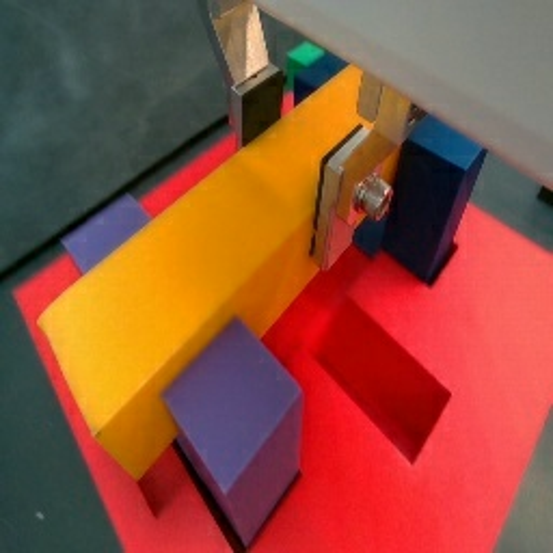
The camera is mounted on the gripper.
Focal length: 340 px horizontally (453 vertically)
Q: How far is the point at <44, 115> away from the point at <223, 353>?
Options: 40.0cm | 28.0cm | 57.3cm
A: 28.0cm
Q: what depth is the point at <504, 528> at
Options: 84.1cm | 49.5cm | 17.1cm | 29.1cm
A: 17.1cm
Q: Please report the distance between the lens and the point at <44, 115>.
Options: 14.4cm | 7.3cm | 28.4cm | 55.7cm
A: 28.4cm
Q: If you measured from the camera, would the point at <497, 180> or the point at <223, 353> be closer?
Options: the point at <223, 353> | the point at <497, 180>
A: the point at <223, 353>
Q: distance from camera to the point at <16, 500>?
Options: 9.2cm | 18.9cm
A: 18.9cm
